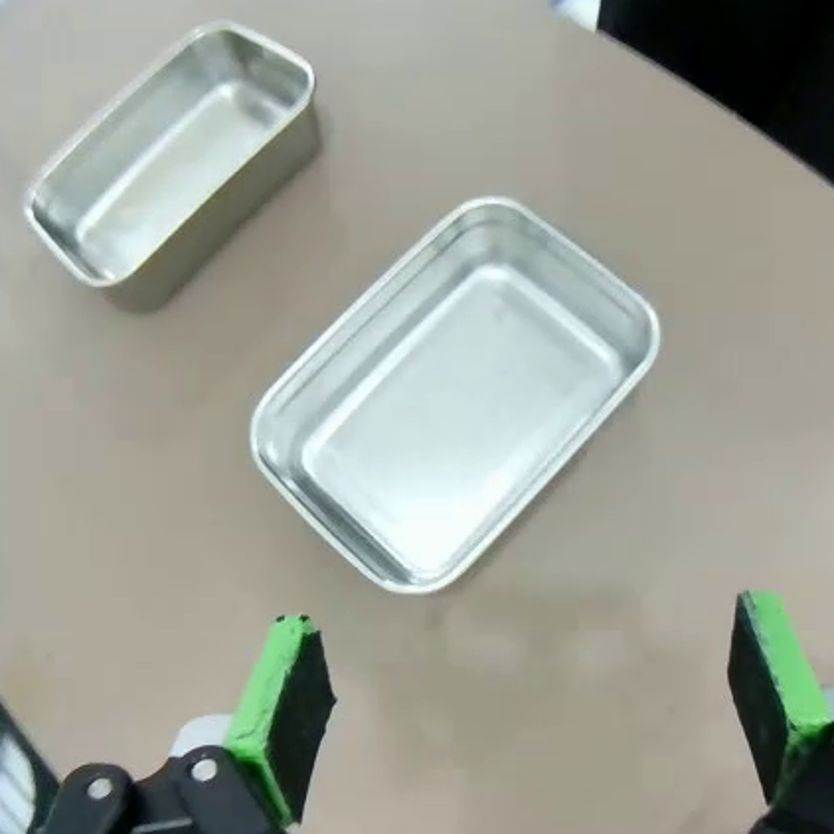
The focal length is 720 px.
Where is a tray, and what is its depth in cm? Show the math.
Location: (433, 410)
Endpoints: (359, 301), (548, 479)
Size in pixels = sqrt((548 - 359)^2 + (479 - 301)^2) = 260 px
Actual size ≈ 13.1 cm
Distance = focal length * actual size / size in pixels = 720 * 13.1 / 260 = 36.3 cm
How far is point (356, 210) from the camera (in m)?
0.415
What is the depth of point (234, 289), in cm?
40.4
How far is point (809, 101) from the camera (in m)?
0.574
